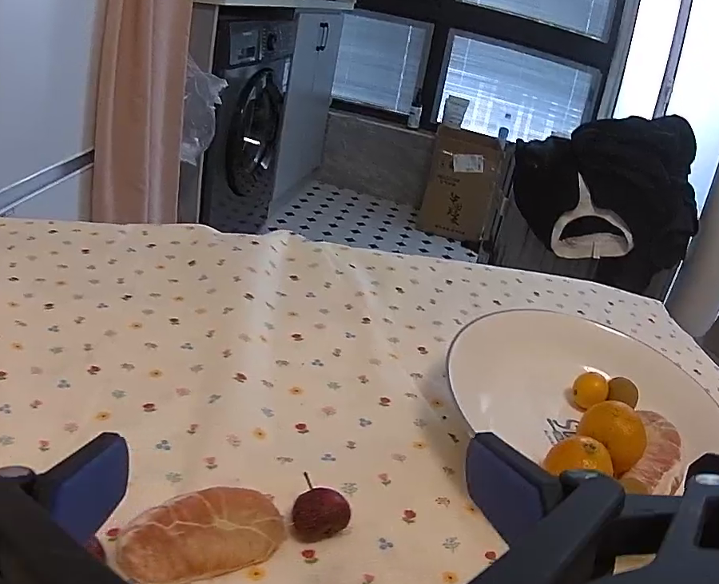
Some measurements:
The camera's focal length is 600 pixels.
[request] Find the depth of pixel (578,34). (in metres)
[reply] Roughly 2.416m.
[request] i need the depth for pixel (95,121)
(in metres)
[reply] Around 1.071m.
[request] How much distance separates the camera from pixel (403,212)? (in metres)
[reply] It's 2.760m away.
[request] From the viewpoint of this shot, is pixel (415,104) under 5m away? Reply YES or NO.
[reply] YES.
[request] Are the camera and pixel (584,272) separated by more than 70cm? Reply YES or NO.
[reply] YES.
